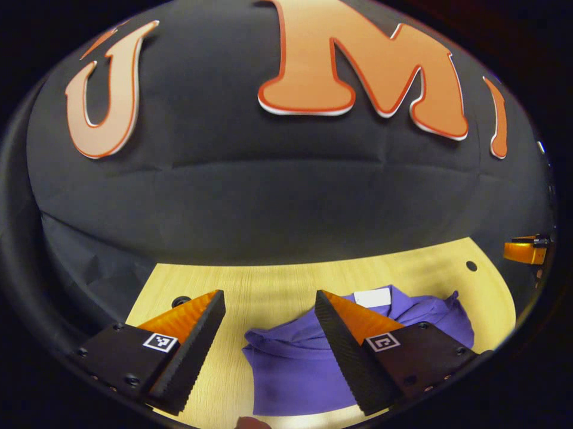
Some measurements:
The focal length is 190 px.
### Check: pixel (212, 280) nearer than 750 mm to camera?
Yep.

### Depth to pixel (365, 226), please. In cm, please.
That's 40.6 cm.

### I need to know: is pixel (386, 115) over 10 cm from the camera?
Yep.

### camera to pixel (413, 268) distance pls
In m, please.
The depth is 0.454 m.

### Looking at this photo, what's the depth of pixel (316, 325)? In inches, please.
Roughly 11.5 in.

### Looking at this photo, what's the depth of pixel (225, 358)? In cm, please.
Pixel (225, 358) sits about 27.9 cm away.

